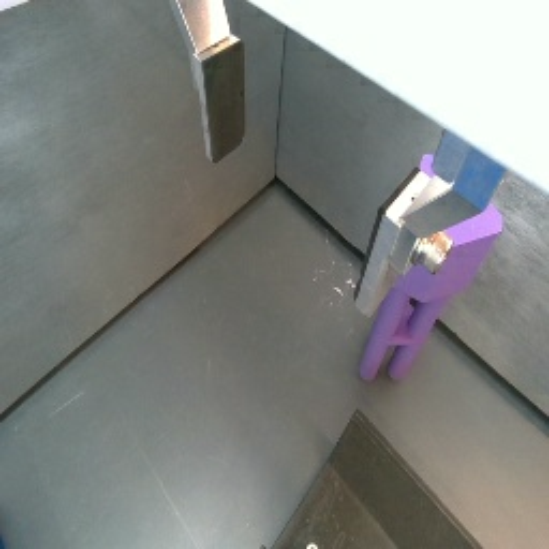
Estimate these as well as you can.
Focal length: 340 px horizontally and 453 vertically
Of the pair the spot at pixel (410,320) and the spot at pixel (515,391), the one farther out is the spot at pixel (515,391).
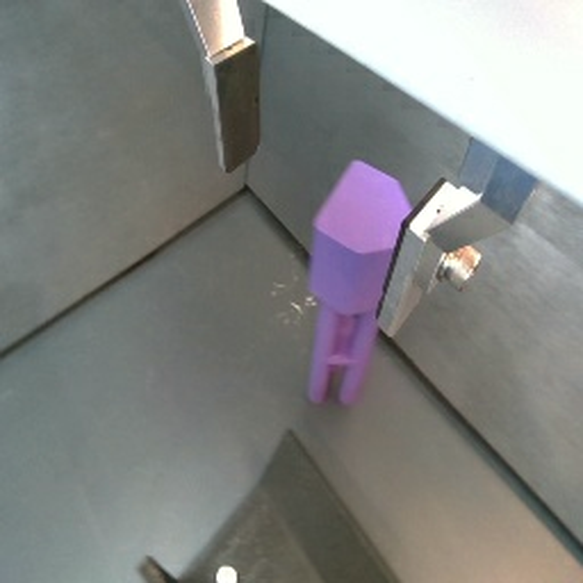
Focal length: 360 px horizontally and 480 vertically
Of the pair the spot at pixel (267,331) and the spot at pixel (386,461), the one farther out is the spot at pixel (267,331).
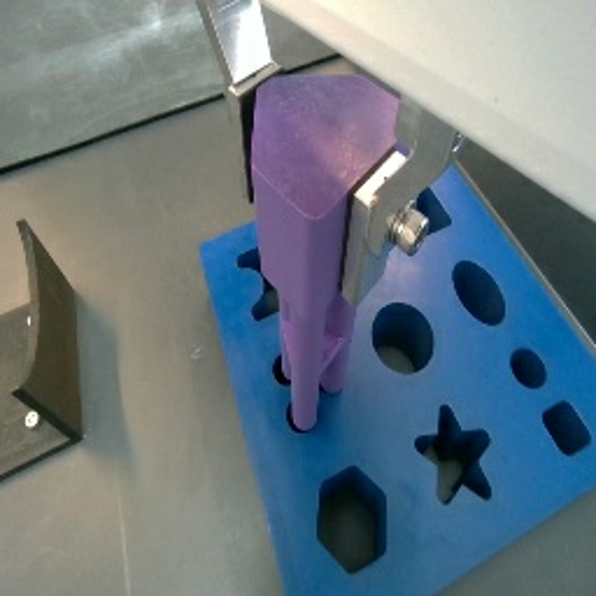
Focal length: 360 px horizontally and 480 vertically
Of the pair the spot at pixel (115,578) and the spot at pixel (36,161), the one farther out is the spot at pixel (36,161).
